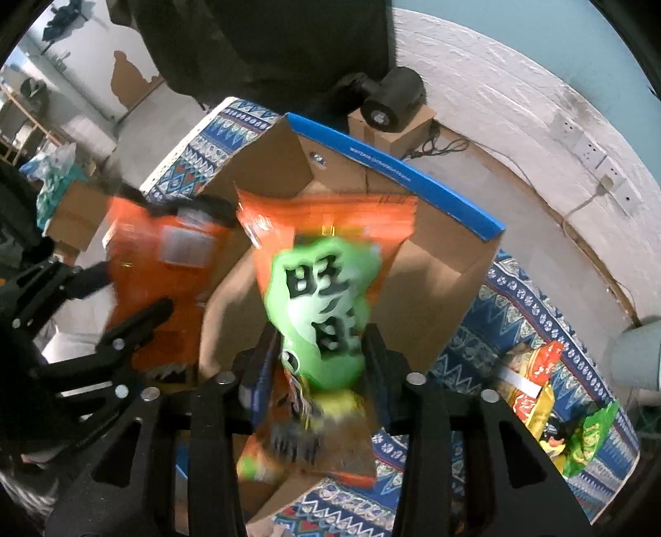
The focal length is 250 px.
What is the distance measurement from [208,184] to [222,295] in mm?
140

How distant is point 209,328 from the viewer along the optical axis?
28.4 cm

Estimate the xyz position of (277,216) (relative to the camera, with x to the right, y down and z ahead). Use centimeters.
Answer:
(-1.6, -1.9, 9.5)

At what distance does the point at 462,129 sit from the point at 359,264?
2.730 feet

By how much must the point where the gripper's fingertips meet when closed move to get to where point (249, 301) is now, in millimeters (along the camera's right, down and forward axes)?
(-83, 3, 155)

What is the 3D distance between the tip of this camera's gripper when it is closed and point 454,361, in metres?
0.160

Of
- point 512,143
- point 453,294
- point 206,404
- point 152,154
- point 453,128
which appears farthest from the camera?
point 152,154

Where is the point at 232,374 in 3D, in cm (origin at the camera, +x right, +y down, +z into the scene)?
(-3.0, 3.7, 7.8)

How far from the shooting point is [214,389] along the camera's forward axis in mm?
70

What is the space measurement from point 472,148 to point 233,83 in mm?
731

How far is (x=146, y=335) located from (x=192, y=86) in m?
0.631

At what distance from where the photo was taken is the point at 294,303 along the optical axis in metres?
0.087

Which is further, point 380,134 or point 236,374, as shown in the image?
point 380,134

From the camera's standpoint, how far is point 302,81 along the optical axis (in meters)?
0.484

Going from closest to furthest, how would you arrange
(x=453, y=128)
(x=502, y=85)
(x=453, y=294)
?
(x=453, y=294)
(x=502, y=85)
(x=453, y=128)

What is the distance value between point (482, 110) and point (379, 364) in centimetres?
78.8

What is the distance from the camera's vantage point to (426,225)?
8.50 inches

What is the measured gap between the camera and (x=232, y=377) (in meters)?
0.077

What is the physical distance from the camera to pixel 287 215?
0.313 feet

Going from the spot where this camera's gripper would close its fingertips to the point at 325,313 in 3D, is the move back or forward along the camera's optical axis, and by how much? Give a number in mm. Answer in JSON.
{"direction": "back", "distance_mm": 43}

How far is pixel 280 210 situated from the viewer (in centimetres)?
9.6

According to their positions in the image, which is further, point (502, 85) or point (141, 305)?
point (502, 85)

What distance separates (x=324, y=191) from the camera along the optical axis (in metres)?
0.309

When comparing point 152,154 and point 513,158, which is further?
point 152,154

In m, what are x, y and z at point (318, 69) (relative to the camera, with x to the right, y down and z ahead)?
(-0.003, -0.475, 0.477)

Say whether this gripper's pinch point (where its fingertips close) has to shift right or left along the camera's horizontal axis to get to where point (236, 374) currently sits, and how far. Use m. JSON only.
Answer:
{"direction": "left", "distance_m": 0.031}

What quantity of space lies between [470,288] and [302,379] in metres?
0.136
